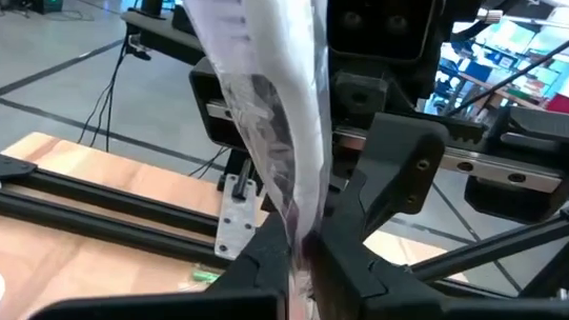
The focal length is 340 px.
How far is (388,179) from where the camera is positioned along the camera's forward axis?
0.138m

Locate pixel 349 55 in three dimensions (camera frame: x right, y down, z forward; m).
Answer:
(0.030, -0.049, 0.163)

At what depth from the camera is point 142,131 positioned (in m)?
2.288

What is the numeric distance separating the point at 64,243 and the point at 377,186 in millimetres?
358

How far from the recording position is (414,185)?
0.154 meters

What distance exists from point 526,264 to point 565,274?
2635 mm

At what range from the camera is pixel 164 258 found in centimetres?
38.6

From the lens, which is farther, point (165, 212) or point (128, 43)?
point (128, 43)

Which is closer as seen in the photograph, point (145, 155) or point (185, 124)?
point (145, 155)

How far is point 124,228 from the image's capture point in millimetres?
379

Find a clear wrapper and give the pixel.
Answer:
(263,100)

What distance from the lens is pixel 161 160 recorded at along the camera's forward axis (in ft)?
6.763

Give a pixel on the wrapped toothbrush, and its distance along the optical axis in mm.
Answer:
[299,220], 92 mm

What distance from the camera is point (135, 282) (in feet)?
1.130

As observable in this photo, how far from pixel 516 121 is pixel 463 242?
2778 millimetres

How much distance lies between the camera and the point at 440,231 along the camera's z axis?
2587mm

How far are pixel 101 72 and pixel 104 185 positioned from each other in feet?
9.643

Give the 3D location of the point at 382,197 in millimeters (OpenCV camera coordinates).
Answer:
(39, 15, 139)

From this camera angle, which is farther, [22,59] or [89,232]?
[22,59]
